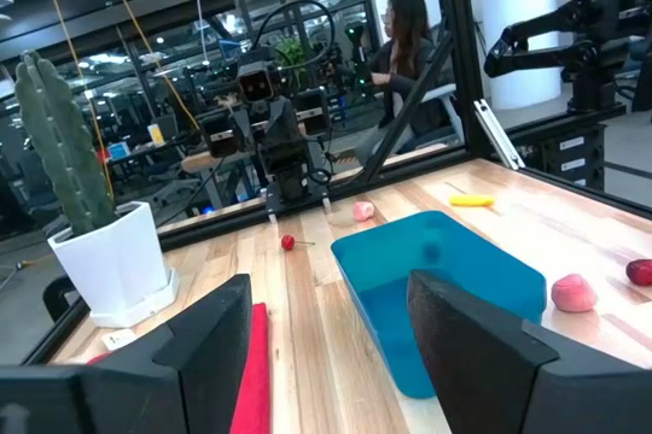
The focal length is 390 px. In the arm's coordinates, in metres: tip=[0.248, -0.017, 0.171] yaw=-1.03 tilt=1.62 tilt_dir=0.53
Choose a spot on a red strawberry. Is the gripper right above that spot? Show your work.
Red strawberry: at (645, 271)
Where the gripper would land: below the picture
Offset right in the picture ≈ 0.259 m
Offset up in the picture ≈ 0.208 m
Picture right, in the arm's axes = (cos(yaw), sin(yaw)) = (cos(-1.03), sin(-1.03)) = (0.515, -0.857)
Picture up, in the arm's axes = (-sin(yaw), cos(yaw)) = (0.857, 0.515)
Move = offset right * picture right + offset up * picture up = 0.259 * (0.515, -0.857) + 0.208 * (0.857, 0.515) = (0.312, -0.115) m
New position = tip + move = (0.248, -0.017) + (0.312, -0.115) = (0.560, -0.132) m
Distance to move = sqrt(0.312^2 + (-0.115)^2) = 0.333 m
Lined up (within 0.02 m)? 0.333 >= 0.02, so no
